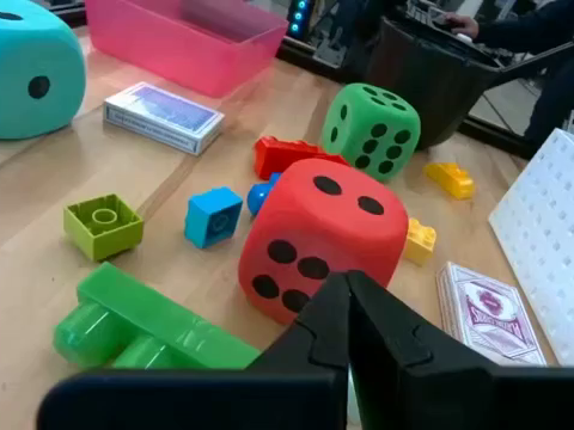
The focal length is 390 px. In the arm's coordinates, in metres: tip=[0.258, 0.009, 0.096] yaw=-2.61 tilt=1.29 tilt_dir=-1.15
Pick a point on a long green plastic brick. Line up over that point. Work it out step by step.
Long green plastic brick: at (151, 323)
Spot straight below the gripper: below the image
Gap right in the image ~ -0.057 m
Gap up in the image ~ 0.035 m
Image right, in the arm's axes = (cos(yaw), sin(yaw)) = (cos(-2.61), sin(-2.61)) = (-0.862, -0.507)
Image up, in the arm's axes = (-sin(yaw), cos(yaw)) = (0.507, -0.862)
Move = gap right * image right + gap up * image up = -0.057 * (-0.862, -0.507) + 0.035 * (0.507, -0.862) = (0.067, -0.001) m
Target = tip + move = (0.258, 0.009) + (0.067, -0.001) = (0.325, 0.008) m
Distance to move = sqrt(0.067**2 + (-0.001)**2) = 0.067 m
Lined up already (within 0.02 m)? 0.067 >= 0.02, so no
